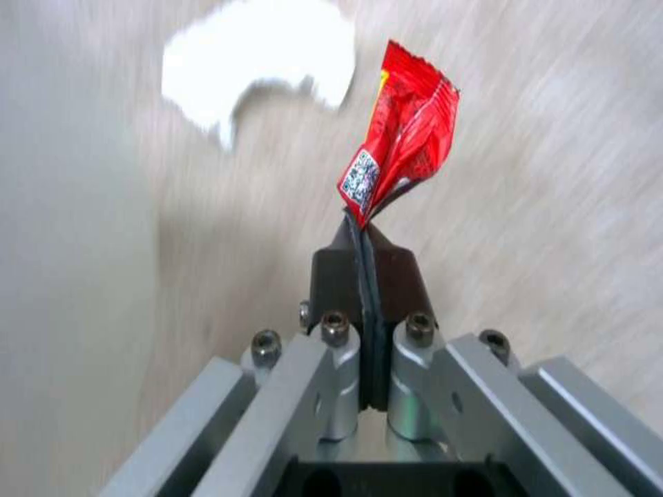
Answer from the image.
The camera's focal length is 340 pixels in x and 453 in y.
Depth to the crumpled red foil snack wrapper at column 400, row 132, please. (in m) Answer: Around 0.124 m
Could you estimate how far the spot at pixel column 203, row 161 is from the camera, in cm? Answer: Around 29.9 cm
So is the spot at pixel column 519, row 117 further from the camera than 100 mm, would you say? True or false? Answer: True
